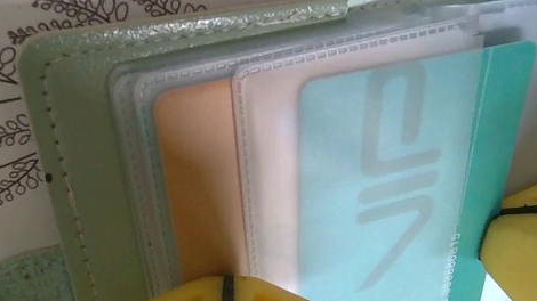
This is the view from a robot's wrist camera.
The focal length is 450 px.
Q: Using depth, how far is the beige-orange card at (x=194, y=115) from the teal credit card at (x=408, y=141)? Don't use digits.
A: five centimetres
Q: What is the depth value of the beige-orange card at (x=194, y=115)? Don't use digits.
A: eight centimetres
